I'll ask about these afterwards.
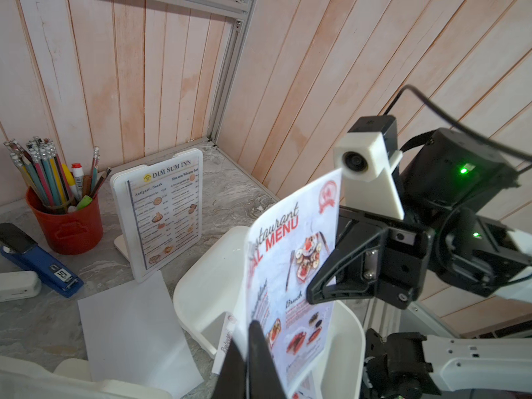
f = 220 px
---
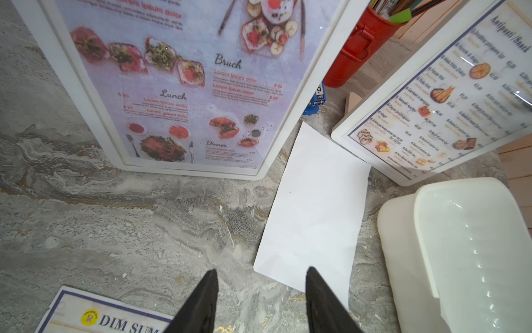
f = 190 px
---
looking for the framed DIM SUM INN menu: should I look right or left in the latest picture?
Right.

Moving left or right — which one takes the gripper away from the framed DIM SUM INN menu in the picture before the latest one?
Right.

